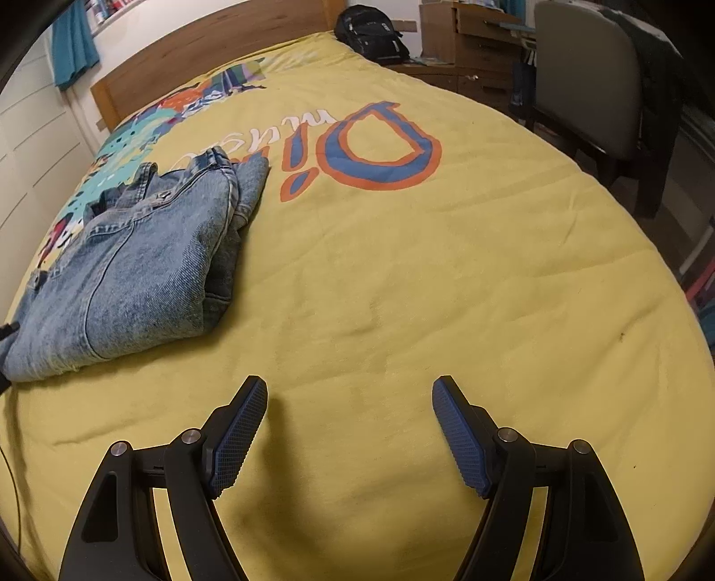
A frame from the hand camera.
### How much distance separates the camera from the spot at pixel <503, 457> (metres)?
Approx. 0.064 metres

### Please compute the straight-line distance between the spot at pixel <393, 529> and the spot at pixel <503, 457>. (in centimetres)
Approx. 6.7 centimetres

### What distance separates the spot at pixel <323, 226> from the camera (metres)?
Approx. 0.190 metres

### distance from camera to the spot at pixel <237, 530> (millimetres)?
Approx. 95 millimetres

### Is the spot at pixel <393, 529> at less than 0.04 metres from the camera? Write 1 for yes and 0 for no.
0

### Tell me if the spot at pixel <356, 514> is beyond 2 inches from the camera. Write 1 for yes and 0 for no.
1

